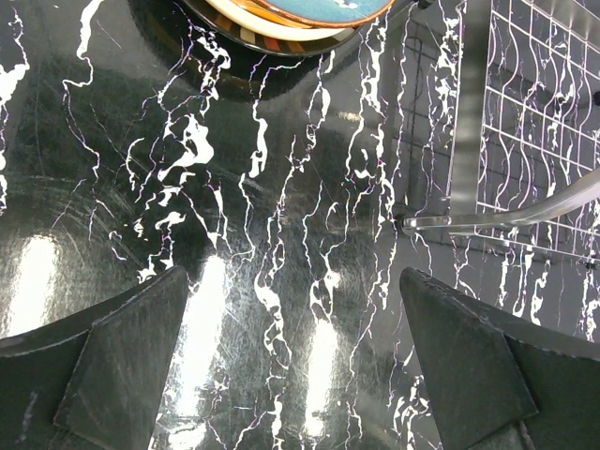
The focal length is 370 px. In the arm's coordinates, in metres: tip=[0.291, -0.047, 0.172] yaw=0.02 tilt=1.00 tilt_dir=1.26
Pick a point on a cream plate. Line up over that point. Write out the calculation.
Cream plate: pixel (286, 32)
Where the gripper would land: (207, 260)
Gap right in the picture ≈ 0.043 m
Gap up in the picture ≈ 0.174 m
Picture right, in the arm's axes = (cos(yaw), sin(yaw)) = (cos(0.02), sin(0.02)) = (1.000, 0.020)
Picture up, in the arm's axes = (-sin(yaw), cos(yaw)) = (-0.020, 1.000)
Move = gap right · picture right + gap up · picture up = 0.043 · (1.000, 0.020) + 0.174 · (-0.020, 1.000) = (0.040, 0.175) m
New position = tip + move = (0.291, -0.047) + (0.040, 0.175) = (0.331, 0.128) m
Distance to move = √(0.040² + 0.175²) = 0.180 m
Lined up to begin with (within 0.02 m)? 0.180 ≥ 0.02, so no
